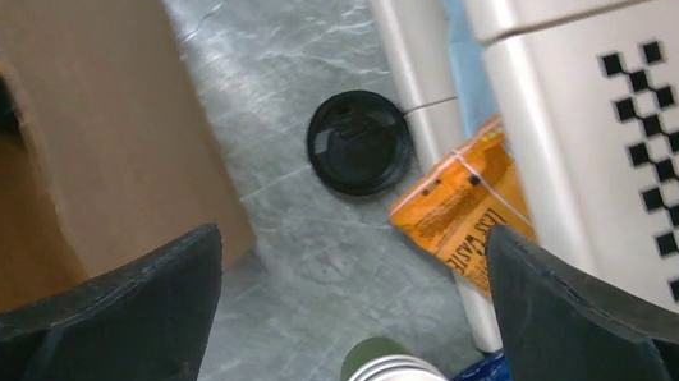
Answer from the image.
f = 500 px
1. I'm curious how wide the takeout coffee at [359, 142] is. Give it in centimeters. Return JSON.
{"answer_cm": 9.3}
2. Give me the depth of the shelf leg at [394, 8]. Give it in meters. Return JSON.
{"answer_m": 0.456}
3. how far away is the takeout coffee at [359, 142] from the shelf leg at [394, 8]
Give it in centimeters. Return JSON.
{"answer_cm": 12.7}
